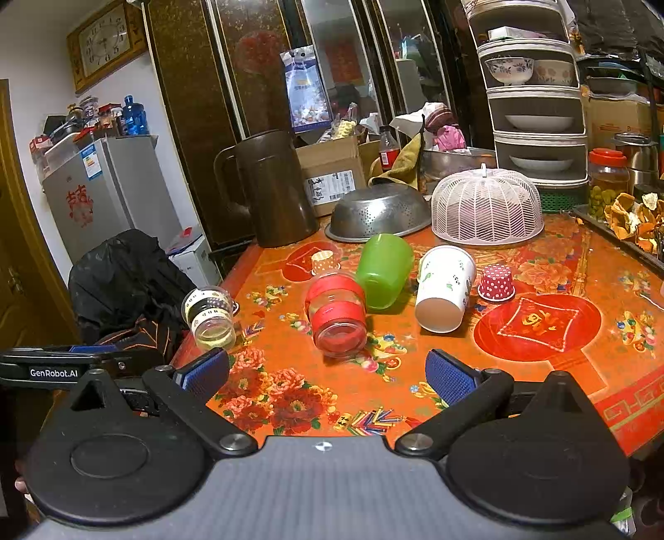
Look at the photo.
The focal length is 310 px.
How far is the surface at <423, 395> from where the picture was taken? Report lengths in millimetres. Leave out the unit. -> 262
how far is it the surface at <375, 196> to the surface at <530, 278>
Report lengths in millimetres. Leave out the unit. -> 378
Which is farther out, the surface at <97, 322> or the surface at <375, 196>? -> surface at <97, 322>
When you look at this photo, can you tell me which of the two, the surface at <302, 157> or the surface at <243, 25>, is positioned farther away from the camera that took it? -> surface at <243, 25>
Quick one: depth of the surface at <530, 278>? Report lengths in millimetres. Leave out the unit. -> 366
